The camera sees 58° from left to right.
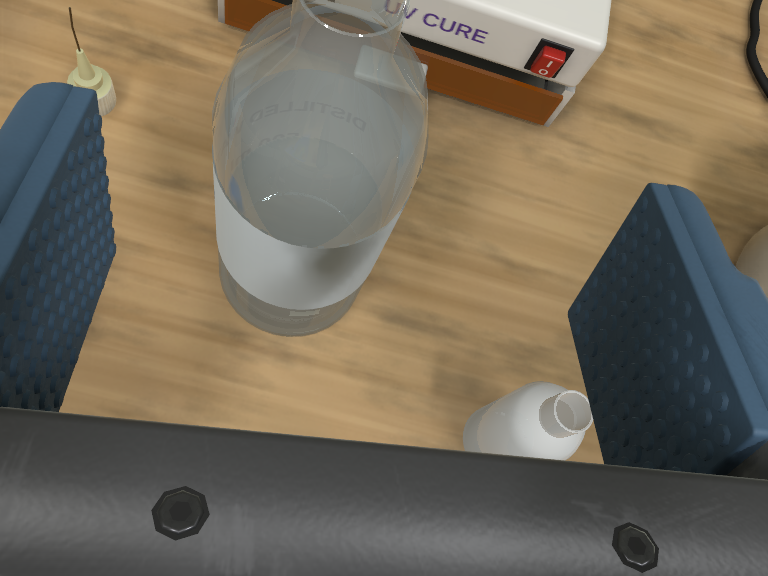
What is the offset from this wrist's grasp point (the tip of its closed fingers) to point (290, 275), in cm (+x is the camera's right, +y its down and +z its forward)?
(-3.3, 0.8, 13.6)

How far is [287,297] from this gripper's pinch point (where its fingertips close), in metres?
0.165

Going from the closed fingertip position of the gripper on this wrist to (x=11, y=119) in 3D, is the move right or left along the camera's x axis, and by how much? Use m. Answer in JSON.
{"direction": "left", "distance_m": 0.051}

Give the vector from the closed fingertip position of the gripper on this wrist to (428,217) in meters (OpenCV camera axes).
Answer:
(0.028, -0.027, 0.261)

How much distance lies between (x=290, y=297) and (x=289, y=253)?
1.84 inches

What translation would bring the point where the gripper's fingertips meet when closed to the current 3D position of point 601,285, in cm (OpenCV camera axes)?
(4.6, 1.3, 0.5)

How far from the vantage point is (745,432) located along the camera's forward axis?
0.300 ft

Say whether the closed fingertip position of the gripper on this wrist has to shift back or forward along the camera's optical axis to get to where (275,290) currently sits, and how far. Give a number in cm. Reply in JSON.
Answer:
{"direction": "forward", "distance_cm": 15.5}

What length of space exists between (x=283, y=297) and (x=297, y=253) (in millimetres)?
50

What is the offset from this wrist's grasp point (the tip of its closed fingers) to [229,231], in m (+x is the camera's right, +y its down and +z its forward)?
(-0.056, -0.008, 0.132)

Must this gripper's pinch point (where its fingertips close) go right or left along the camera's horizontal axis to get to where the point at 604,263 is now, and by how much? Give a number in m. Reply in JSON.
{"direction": "right", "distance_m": 0.046}

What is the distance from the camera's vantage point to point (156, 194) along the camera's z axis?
0.363 meters

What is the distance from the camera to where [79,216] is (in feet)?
0.358

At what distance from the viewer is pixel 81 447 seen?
2.46 inches

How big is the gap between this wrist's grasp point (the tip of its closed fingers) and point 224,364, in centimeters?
22.9

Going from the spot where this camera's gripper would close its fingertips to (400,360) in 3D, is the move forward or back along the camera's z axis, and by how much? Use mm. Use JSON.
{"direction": "forward", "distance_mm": 229}

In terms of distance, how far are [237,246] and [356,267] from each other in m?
0.047

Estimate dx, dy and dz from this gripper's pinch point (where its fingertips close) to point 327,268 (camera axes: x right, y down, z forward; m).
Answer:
(-0.019, 0.006, 0.130)

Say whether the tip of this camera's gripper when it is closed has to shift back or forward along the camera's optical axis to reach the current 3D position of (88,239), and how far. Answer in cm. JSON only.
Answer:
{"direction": "back", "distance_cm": 1.7}

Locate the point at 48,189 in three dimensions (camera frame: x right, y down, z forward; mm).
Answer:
(-45, -13, 93)
